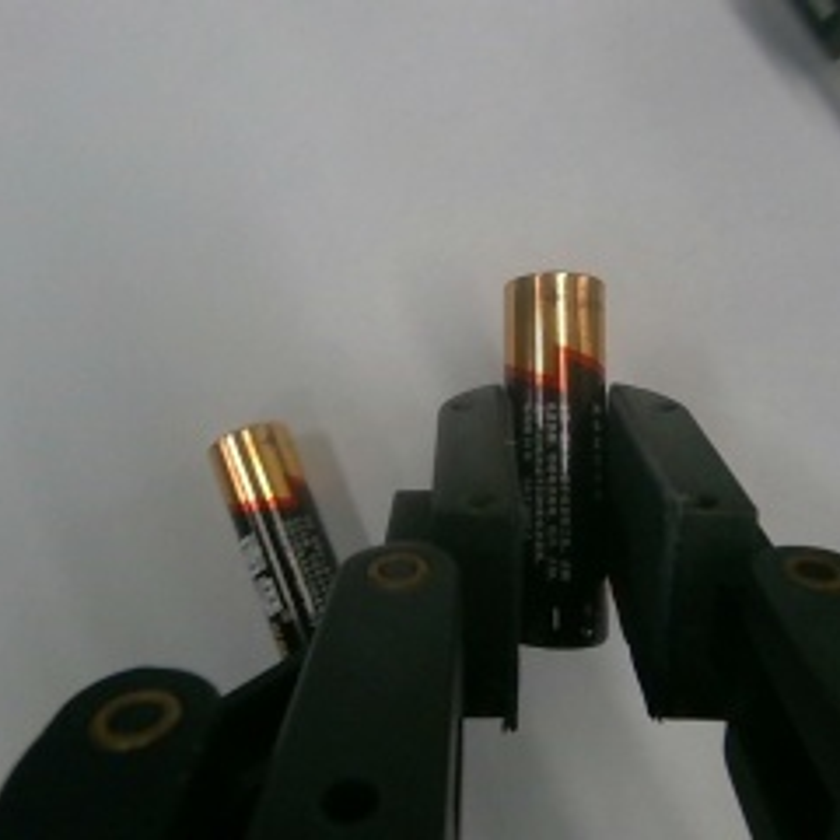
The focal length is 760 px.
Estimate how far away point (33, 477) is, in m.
0.14
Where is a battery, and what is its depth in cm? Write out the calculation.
Location: (554, 299)
Opposite edges: (554, 274), (554, 645)
Size in the image = 645 − 274 = 371 px
Physical size ≈ 4.8 cm
Distance = focal length × physical size ÷ size in the image = 760 × 4.8 ÷ 371 = 9.8 cm
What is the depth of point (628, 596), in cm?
8.8
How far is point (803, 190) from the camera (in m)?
0.15
